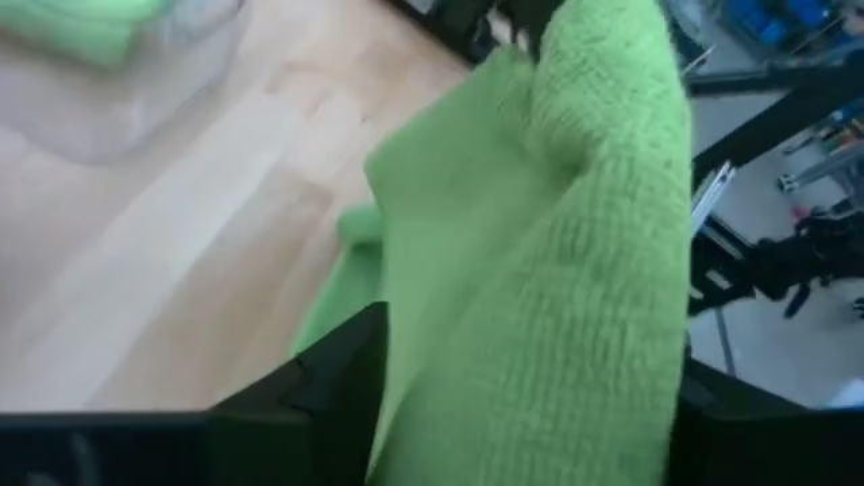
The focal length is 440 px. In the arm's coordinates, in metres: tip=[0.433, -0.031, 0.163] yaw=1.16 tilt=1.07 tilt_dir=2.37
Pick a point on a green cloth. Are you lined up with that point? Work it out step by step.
Green cloth: at (556, 147)
Where the gripper would land if lowered vertically: (475, 323)
Offset right in the image ≈ -0.012 m (measured parallel to the ground, though from here the point appears right of the landing spot)
Offset up in the image ≈ 0.015 m
Image right, in the arm's axes = (cos(yaw), sin(yaw)) = (cos(1.16), sin(1.16)) = (0.399, 0.917)
Image up, in the arm's axes = (-sin(yaw), cos(yaw)) = (-0.917, 0.399)
Move = offset right · image right + offset up · image up = -0.012 · (0.399, 0.917) + 0.015 · (-0.917, 0.399) = (-0.019, -0.005) m
New position = tip + move = (0.433, -0.031) + (-0.019, -0.005) = (0.414, -0.036) m
Length of the move = √((-0.019)² + (-0.005)²) = 0.01965 m
Lined up (within 0.02 m)? 0.01965 < 0.02, so yes
